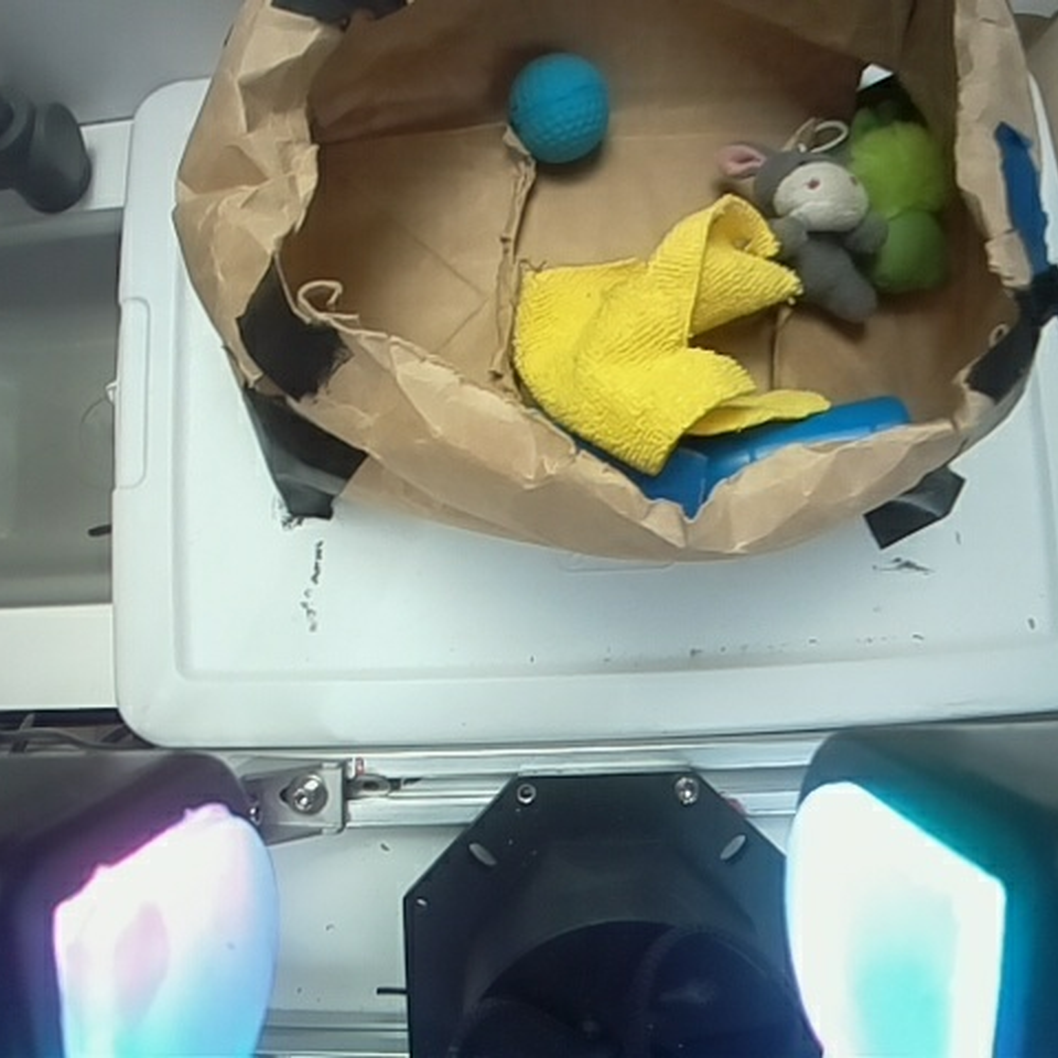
Looking at the picture, what's the actual width of the blue ball?
1) 0.070m 2) 0.220m 3) 0.124m 4) 0.039m
-> 4
Depth estimate for the blue ball, please.
1) 0.109m 2) 0.171m 3) 0.422m 4) 0.268m
-> 4
The paper bag at (415, 419) is how far from the white board at (602, 620)?
1) 0.138m 2) 0.570m 3) 0.281m
-> 1
What's the depth of the white board in this frame?
1) 0.282m 2) 0.577m
-> 1
